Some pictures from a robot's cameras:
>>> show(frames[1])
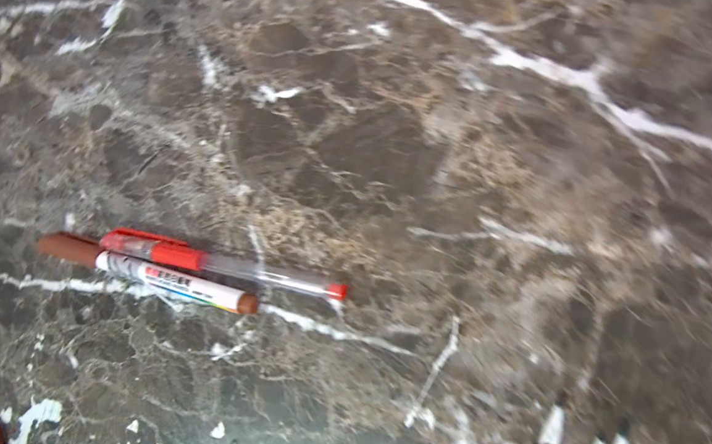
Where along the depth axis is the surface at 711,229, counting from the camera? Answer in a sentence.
The camera depth at the surface at 711,229 is 16.8cm.
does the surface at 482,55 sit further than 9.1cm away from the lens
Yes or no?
yes
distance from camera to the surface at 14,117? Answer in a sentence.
From the lens, the surface at 14,117 is about 31.6cm away.
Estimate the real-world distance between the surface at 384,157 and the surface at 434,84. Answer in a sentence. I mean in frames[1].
The segment joining the surface at 384,157 and the surface at 434,84 has a length of 4.6cm.
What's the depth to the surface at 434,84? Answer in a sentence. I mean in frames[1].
The camera is separated from the surface at 434,84 by 21.9cm.
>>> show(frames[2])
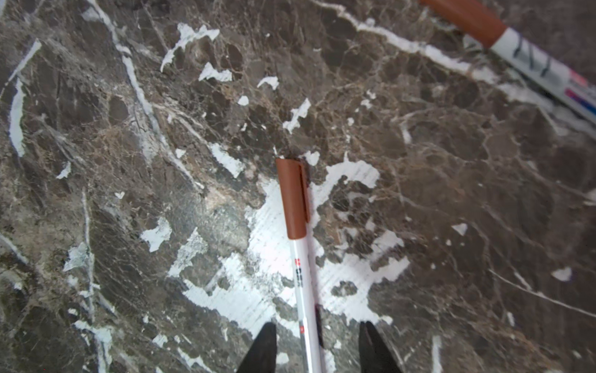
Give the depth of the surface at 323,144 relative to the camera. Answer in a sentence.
The depth of the surface at 323,144 is 13.8cm.
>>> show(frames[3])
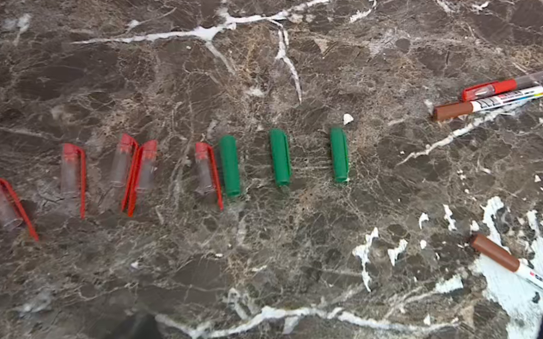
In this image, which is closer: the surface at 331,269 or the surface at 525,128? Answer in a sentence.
Comparing the surface at 331,269 with the surface at 525,128, the nearer to the camera is the surface at 331,269.
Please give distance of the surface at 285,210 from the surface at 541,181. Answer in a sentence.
Measured point to point, the surface at 285,210 and the surface at 541,181 are 24.3cm apart.
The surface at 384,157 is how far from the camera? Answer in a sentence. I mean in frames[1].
The camera depth at the surface at 384,157 is 22.6cm.
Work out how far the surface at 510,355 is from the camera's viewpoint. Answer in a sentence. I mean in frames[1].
The surface at 510,355 sits 19.5cm from the camera.
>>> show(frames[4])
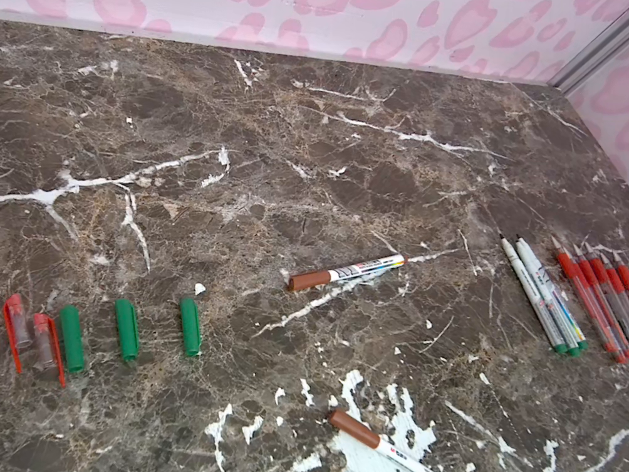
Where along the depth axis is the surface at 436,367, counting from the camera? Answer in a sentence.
Judging by eye, the surface at 436,367 is 41.9cm from the camera.
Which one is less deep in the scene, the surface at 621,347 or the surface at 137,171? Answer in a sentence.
Between the surface at 621,347 and the surface at 137,171, the lens is nearest to the surface at 137,171.
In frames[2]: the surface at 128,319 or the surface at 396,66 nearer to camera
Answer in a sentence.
Between the surface at 128,319 and the surface at 396,66, the one closer to the camera is the surface at 396,66.
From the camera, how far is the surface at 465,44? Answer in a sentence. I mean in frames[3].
The surface at 465,44 appears at a camera distance of 37.9cm.
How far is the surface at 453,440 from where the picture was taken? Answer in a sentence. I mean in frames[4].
Judging by eye, the surface at 453,440 is 38.7cm from the camera.
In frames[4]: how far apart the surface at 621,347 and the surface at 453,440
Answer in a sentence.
As the crow flies, the surface at 621,347 to the surface at 453,440 is 28.1cm.
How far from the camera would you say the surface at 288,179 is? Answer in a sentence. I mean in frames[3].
Judging by eye, the surface at 288,179 is 31.3cm from the camera.
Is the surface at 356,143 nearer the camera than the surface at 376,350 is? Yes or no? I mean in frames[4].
no
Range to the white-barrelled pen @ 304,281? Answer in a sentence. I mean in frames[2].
The estimated depth of the white-barrelled pen @ 304,281 from the camera is 13.8cm.
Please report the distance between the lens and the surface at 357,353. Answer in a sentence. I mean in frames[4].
In camera coordinates, the surface at 357,353 has a depth of 38.2cm.
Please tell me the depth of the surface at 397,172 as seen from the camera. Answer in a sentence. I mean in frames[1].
The image puts the surface at 397,172 at a depth of 22.2cm.
